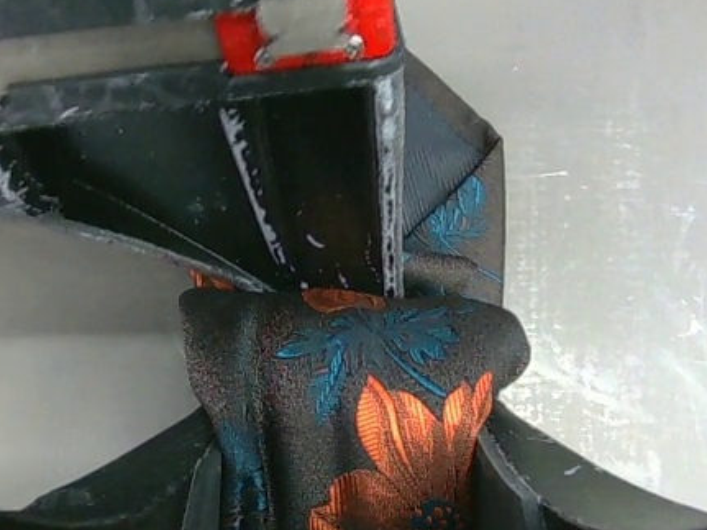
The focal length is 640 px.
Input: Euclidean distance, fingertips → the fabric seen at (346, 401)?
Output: 4.2 centimetres
